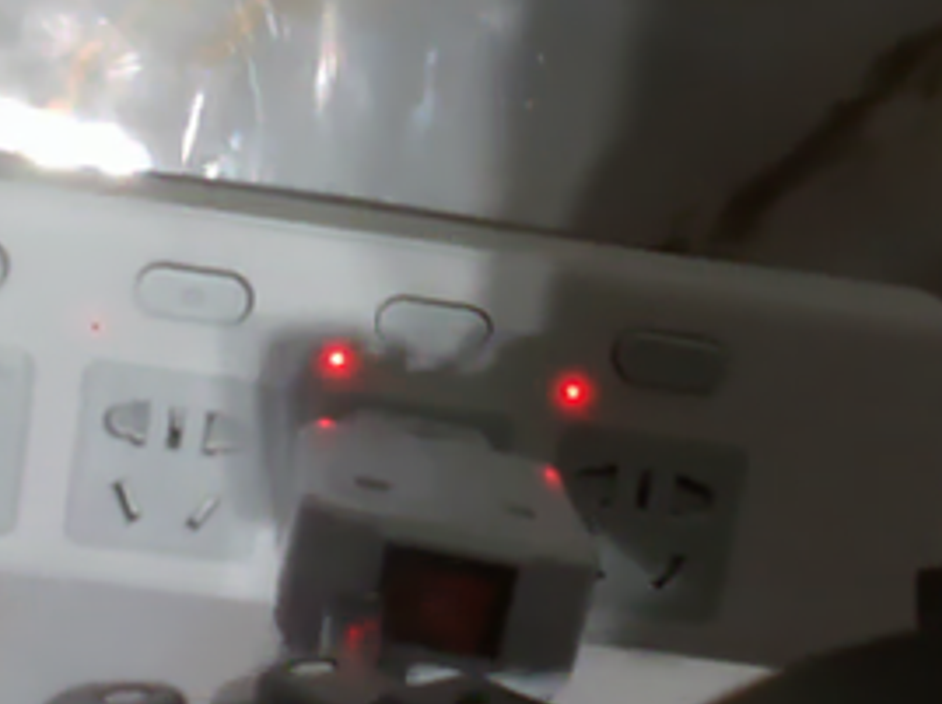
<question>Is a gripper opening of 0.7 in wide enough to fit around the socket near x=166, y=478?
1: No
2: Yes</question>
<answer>1</answer>
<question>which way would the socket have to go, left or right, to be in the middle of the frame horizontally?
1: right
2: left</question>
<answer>1</answer>
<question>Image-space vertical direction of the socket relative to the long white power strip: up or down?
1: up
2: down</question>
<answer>2</answer>
